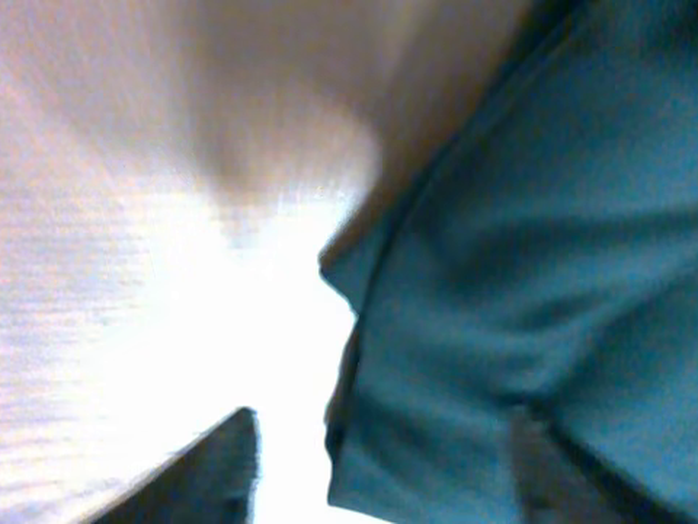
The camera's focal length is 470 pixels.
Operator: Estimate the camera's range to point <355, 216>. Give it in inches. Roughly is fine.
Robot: 6
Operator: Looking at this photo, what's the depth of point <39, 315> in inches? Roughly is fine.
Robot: 6
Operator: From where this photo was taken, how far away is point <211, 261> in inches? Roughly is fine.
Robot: 6
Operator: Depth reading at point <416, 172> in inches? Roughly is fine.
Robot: 6
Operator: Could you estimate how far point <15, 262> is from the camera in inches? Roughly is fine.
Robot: 6
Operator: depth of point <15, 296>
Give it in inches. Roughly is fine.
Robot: 6
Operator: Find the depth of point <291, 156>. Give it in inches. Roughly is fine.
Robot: 6
